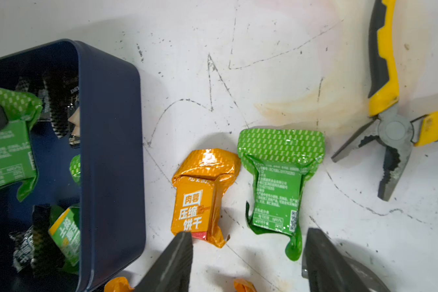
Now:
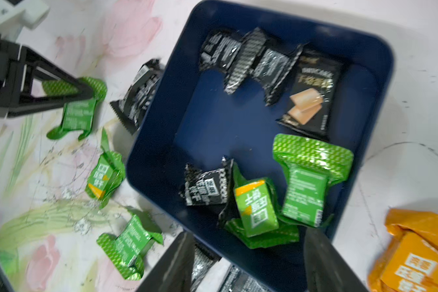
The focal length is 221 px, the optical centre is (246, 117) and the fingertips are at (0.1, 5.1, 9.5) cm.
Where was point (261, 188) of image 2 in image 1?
[69, 215]
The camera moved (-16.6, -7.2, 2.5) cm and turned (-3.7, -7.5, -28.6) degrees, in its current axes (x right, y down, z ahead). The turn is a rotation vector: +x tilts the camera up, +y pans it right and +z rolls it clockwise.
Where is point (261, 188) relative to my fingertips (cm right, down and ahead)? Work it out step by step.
Same point in image 1: (69, 215)
Lens distortion: small
With the camera's turn undone = (69, 215) rotated by (3.7, 7.5, 28.6) degrees = (95, 112)
Parallax in x = 95 - 261 = -166 px
Pixels from centre = 95 - 246 = -151 px
Depth = (focal length · move right - pixels from centre · move ahead) / parallax = (221 · (-16.6) - (-151) · 2.5) / (-166) = (-3668.6 - (-377.5)) / (-166) = -3291.1 / (-166) = 19.8 cm
Right of the camera ≈ 1.4 cm
Down from the camera ≈ 5.9 cm
Offset = (right, down, depth) - fingertips = (1.4, 5.9, 19.8) - (0.1, 5.1, 9.5) = (1.3, 0.8, 10.3) cm
Between the fingers? no
